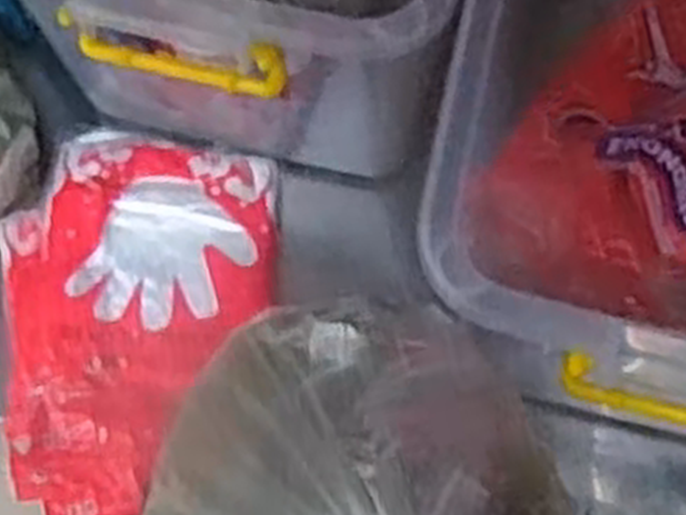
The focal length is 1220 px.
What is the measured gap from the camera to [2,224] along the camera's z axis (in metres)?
0.79

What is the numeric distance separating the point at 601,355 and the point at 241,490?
17.9cm

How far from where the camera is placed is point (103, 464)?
745mm

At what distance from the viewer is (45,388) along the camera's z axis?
755 mm

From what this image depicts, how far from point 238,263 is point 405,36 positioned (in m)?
0.23

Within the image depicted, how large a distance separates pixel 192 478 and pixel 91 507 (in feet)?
0.88

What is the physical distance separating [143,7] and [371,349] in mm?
239

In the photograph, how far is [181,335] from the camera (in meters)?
0.76

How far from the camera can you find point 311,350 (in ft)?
1.65

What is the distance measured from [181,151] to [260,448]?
36.1 cm

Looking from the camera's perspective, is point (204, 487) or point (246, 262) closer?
point (204, 487)

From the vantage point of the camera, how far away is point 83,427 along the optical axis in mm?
747

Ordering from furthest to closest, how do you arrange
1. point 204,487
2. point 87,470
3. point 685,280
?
point 87,470, point 685,280, point 204,487

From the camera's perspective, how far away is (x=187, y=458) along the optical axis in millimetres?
507

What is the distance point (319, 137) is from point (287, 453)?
0.37m

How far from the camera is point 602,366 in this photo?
553mm

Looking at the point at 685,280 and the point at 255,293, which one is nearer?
the point at 685,280

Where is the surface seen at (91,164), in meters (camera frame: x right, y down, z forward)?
(-0.164, -0.061, 0.803)

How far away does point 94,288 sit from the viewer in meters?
0.77

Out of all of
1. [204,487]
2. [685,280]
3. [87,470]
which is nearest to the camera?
[204,487]

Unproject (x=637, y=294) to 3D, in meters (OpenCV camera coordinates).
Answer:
(0.158, 0.020, 0.647)

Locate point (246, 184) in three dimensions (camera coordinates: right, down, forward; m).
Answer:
(-0.063, -0.048, 0.802)

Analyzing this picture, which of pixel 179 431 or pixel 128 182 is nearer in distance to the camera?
pixel 179 431
